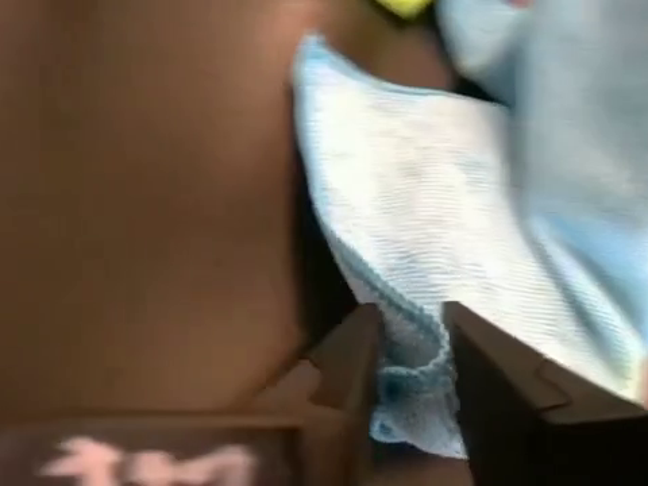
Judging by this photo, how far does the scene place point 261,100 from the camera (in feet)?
0.510

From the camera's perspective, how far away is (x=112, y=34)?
141 millimetres

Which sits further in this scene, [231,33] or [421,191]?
[231,33]

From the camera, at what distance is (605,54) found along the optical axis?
0.481 ft

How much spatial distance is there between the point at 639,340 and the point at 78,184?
173 mm

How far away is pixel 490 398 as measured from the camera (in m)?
0.071

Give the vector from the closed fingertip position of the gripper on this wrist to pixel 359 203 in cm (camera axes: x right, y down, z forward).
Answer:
(-1.0, -3.1, 2.4)

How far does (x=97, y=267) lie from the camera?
0.105 meters

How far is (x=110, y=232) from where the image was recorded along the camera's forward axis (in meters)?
0.111

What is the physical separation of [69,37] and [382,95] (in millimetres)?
98

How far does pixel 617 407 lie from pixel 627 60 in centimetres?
14.0

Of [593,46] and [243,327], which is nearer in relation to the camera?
[243,327]

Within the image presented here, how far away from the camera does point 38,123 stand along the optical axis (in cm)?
11.7

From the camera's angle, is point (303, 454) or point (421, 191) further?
point (421, 191)

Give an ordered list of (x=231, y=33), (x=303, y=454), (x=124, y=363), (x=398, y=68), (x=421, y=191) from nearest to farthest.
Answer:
(x=303, y=454) < (x=124, y=363) < (x=421, y=191) < (x=231, y=33) < (x=398, y=68)

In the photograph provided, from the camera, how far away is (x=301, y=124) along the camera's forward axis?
0.483ft

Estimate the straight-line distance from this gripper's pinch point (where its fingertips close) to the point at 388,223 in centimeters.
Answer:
3.4

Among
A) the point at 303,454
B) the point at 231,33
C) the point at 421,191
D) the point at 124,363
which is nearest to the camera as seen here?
the point at 303,454

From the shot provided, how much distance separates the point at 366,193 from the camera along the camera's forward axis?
0.134 meters

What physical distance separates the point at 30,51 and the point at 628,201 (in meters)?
0.190

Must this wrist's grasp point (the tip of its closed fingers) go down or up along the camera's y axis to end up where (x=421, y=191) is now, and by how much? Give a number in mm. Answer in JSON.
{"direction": "up", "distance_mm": 36}

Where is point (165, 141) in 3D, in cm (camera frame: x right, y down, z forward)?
(-4.5, -2.9, 13.0)

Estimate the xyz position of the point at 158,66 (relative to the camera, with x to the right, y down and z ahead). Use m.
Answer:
(-0.051, -0.055, 0.143)

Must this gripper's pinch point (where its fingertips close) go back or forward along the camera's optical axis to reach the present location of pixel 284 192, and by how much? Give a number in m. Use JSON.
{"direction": "forward", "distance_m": 0.032}

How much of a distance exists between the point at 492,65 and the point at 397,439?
0.519 ft

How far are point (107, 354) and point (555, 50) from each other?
6.83 inches

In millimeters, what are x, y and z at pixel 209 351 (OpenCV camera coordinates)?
(-27, 26, 107)
